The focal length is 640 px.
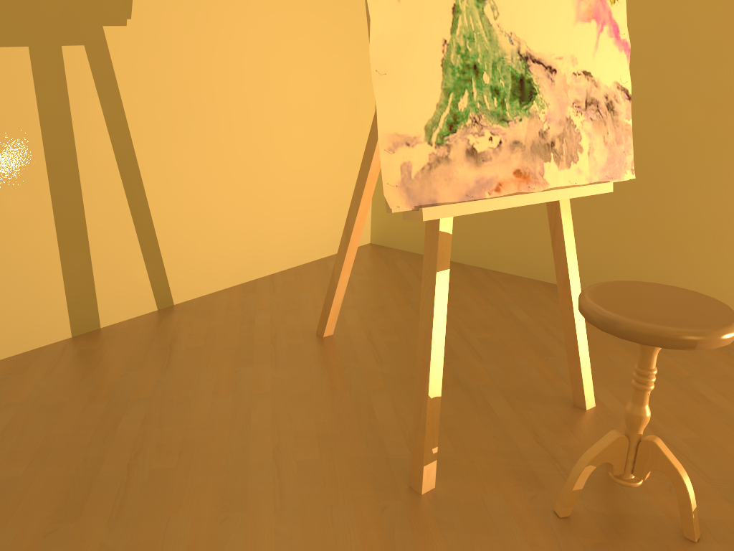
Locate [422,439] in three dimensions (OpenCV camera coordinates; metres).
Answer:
(0.14, 0.42, 1.64)

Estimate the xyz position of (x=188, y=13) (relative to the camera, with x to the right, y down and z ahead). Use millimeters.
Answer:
(-738, -1079, 2624)

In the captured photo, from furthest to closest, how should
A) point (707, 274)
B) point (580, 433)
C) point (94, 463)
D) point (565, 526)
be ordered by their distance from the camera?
point (707, 274)
point (580, 433)
point (94, 463)
point (565, 526)

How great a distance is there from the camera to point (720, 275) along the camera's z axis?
9.48 ft

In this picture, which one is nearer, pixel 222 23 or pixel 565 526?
pixel 565 526

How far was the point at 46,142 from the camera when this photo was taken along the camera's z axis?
2267 millimetres

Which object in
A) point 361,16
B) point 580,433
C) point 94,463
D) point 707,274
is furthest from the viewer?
point 361,16

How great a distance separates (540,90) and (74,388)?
173 cm

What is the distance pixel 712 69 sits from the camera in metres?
2.73

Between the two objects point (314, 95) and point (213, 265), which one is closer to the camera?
point (213, 265)

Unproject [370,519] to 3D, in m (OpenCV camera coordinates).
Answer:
(0.01, 0.59, 1.55)

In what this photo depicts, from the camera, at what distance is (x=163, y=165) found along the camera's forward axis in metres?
2.68

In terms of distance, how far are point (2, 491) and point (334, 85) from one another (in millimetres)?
2546

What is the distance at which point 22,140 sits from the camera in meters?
2.20

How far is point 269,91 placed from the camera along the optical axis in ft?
10.1

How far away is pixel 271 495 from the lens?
5.31ft

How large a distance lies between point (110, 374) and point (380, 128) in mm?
1404

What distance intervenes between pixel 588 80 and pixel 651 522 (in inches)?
48.1

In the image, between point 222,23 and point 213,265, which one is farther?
point 213,265

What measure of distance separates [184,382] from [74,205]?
0.82 m

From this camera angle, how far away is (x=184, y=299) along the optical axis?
9.59 ft

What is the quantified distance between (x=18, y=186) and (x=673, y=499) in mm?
2277

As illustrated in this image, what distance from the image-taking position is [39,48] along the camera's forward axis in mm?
2179
